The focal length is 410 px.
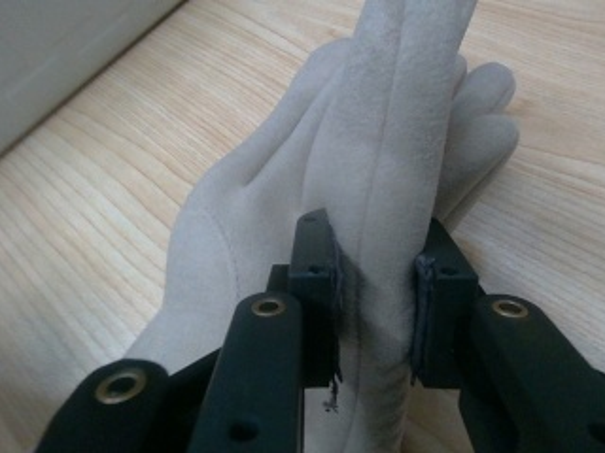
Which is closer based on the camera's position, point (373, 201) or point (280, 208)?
point (373, 201)

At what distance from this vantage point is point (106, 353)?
14.3cm

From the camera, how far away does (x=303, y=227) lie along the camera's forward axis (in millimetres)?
92

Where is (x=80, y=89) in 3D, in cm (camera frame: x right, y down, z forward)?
(-11.5, -7.1, 21.9)

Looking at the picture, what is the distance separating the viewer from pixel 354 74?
0.083m

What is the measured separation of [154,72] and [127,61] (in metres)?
0.022

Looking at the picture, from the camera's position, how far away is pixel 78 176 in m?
0.189

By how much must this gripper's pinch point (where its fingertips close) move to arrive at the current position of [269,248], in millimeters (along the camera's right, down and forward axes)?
(-25, 0, 10)

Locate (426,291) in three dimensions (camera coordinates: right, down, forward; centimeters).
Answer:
(2.3, 1.2, 7.5)

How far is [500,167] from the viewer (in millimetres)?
121

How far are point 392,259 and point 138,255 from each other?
0.112 meters

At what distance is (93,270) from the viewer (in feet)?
0.530

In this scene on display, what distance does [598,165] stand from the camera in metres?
0.129

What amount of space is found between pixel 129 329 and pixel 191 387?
92 millimetres

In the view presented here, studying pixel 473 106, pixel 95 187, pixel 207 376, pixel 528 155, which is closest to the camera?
pixel 207 376

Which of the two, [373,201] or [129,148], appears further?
[129,148]

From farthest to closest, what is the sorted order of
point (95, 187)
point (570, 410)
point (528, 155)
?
point (95, 187) > point (528, 155) > point (570, 410)

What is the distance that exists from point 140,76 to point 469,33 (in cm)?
15.9

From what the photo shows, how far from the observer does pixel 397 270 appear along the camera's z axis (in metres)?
0.082

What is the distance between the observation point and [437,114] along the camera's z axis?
7.8cm

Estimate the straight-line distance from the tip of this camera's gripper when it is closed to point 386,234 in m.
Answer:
0.030

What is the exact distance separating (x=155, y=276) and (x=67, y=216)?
58mm

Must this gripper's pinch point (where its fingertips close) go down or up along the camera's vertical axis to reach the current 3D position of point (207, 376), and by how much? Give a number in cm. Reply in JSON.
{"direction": "down", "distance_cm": 1.8}

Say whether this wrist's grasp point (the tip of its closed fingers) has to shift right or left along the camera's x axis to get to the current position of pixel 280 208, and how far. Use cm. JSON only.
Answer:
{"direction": "left", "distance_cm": 2.2}

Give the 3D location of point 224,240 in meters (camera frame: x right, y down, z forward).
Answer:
(-0.025, 0.005, 0.136)

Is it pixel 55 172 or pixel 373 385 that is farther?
pixel 55 172
